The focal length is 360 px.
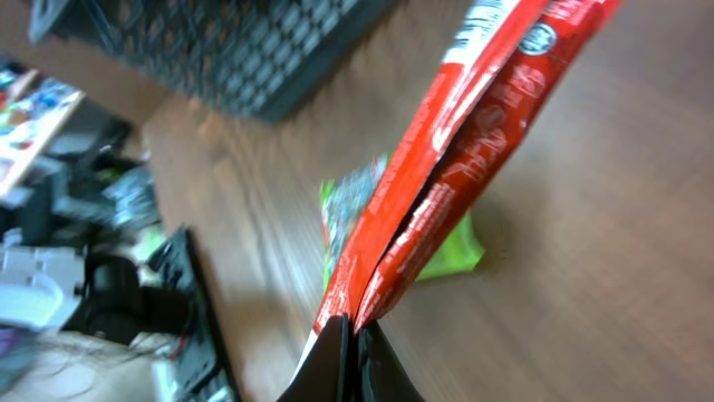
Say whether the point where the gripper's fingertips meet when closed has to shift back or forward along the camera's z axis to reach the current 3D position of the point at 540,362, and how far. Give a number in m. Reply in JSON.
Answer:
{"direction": "forward", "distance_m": 0.175}

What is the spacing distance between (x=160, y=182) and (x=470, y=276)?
618 mm

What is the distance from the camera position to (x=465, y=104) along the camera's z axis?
85 millimetres

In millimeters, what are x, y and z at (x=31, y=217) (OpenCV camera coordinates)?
(-1806, 97, 2010)

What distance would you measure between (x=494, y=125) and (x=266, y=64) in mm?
449

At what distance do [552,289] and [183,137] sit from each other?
0.670 meters

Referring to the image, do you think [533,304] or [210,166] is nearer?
[533,304]

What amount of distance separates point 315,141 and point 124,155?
2193 millimetres

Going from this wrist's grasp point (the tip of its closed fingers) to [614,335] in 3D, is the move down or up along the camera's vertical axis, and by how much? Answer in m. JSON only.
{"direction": "down", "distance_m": 0.060}

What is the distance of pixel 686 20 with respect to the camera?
0.955ft

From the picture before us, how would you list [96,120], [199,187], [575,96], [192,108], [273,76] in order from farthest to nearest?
[96,120] → [192,108] → [199,187] → [273,76] → [575,96]

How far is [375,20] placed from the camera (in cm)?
50.3

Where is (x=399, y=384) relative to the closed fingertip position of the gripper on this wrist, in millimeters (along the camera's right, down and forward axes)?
(8, -4, -35)

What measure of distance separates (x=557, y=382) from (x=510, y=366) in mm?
32

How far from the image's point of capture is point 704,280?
235mm

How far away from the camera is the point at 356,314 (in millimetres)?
88

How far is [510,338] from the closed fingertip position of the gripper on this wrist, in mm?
241

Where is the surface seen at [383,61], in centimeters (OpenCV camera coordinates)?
(3.8, -17.8, 46.7)

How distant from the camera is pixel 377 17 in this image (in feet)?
1.649

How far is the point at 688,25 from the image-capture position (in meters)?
0.289

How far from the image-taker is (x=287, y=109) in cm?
53.7

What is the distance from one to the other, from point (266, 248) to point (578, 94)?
0.384 metres

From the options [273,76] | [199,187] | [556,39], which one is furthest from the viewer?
[199,187]

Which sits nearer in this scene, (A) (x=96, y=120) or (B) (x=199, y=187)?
(B) (x=199, y=187)

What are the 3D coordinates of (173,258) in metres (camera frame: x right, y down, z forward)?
(-0.269, 0.088, 0.538)

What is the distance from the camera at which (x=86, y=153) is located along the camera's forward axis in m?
2.159
